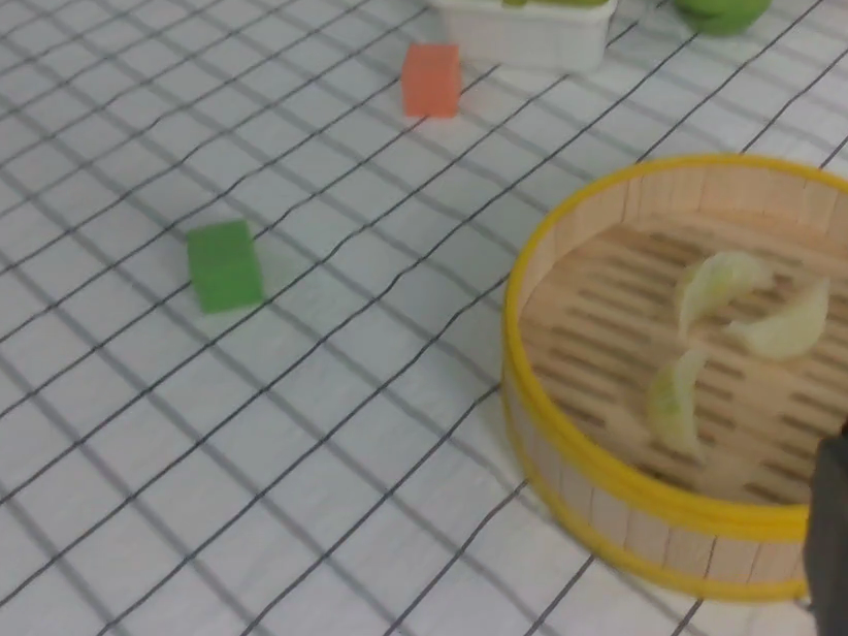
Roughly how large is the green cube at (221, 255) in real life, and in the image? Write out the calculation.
True span ≈ 4.9 cm
Edges: (215, 224), (233, 309)
Span in pixels = sqrt((233 - 215)^2 + (309 - 224)^2) = 87 px
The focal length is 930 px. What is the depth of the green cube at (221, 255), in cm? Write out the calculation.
Distance from the camera = focal length * true span / span in pixels = 930 * 4.9 / 87 = 52.4 cm
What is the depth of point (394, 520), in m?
0.440
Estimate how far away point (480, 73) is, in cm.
68.3
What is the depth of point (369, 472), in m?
0.459
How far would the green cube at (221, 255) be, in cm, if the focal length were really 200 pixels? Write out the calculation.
Distance from the camera = focal length * true span / span in pixels = 200 * 4.9 / 87 = 11.3 cm
